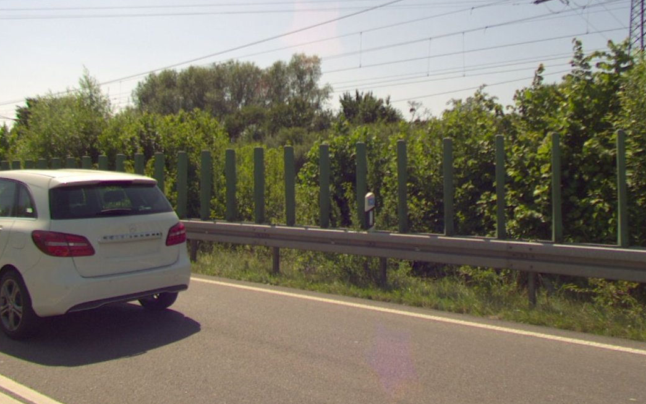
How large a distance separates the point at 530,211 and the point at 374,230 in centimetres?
260

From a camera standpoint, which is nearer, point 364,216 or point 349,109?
point 364,216

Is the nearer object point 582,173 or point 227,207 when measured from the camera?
point 227,207

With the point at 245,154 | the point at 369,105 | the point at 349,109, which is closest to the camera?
the point at 245,154

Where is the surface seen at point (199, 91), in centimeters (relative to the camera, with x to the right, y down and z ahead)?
(-1423, -1223, 6924)

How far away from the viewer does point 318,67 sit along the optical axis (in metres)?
67.1

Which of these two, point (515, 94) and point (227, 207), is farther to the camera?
point (515, 94)

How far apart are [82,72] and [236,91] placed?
50331mm

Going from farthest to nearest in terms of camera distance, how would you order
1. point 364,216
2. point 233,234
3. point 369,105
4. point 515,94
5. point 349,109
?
1. point 349,109
2. point 369,105
3. point 515,94
4. point 364,216
5. point 233,234

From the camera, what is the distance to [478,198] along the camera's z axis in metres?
10.6

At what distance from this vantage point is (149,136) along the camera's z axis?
16545 millimetres

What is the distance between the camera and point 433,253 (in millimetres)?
7657

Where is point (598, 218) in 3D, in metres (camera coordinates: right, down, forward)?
(3.74, 0.20, 8.76)

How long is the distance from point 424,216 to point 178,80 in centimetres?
6940

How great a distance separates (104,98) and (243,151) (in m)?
6.61

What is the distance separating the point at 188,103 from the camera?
7201 cm

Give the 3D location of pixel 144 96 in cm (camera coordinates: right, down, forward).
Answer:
(-2271, -1294, 7627)

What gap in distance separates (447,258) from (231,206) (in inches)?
120

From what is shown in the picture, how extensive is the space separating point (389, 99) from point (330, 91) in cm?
2567

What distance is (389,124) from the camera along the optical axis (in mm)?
46489

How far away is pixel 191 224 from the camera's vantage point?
4.76 m

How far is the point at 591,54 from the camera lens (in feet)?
31.9

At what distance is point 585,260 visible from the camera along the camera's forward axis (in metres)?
6.68
